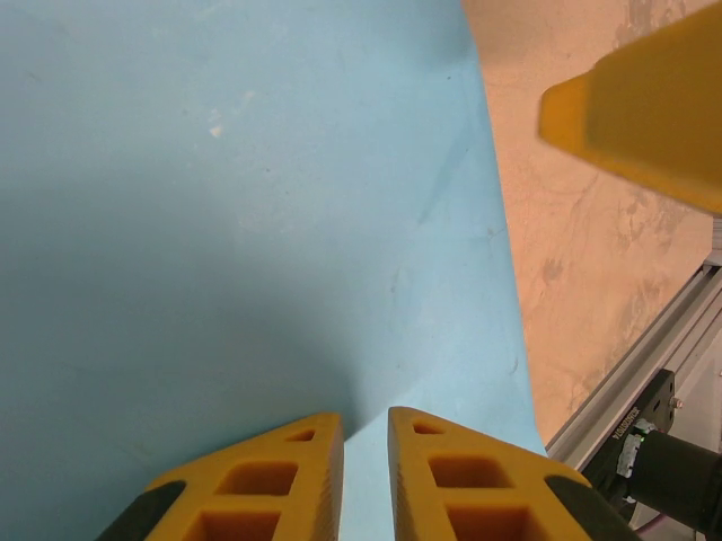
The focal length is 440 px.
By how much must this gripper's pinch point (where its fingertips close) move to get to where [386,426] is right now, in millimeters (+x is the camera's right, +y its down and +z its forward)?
(6, 1, 4)

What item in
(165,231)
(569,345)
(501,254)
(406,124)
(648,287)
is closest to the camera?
(165,231)

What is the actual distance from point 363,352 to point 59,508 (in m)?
0.054

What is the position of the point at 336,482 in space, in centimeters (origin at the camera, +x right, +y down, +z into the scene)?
(-0.4, 4.0, 8.2)

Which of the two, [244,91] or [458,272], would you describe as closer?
[244,91]

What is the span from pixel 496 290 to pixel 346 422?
53 millimetres

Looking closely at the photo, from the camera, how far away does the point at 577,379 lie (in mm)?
318

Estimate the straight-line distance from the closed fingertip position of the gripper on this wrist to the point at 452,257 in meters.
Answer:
0.043

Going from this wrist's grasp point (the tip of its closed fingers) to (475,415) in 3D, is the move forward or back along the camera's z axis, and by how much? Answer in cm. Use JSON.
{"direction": "forward", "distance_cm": 2.1}

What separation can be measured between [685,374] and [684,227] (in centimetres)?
17.6

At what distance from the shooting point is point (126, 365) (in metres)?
0.062

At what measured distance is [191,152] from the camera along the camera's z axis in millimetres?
62

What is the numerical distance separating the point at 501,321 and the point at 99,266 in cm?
9.6

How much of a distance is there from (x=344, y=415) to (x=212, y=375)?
31 millimetres

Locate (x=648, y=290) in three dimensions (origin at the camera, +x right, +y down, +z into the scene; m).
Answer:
(0.254, 0.020, 0.380)

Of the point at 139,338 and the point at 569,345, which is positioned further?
the point at 569,345

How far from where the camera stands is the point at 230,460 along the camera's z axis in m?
0.070

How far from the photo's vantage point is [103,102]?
0.055 metres

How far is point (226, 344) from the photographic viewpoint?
2.79 inches

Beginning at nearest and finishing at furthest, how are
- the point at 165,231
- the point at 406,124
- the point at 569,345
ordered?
the point at 165,231 < the point at 406,124 < the point at 569,345

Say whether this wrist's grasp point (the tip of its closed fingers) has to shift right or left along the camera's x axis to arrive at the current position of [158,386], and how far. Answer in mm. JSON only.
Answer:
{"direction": "left", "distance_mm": 30}

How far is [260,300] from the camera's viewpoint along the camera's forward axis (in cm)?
7.3

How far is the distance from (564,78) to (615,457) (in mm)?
305

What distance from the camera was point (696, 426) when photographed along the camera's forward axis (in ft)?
1.758

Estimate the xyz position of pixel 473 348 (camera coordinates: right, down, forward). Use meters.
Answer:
(0.030, 0.021, 0.111)

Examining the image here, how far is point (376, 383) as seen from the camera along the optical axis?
9.3 cm
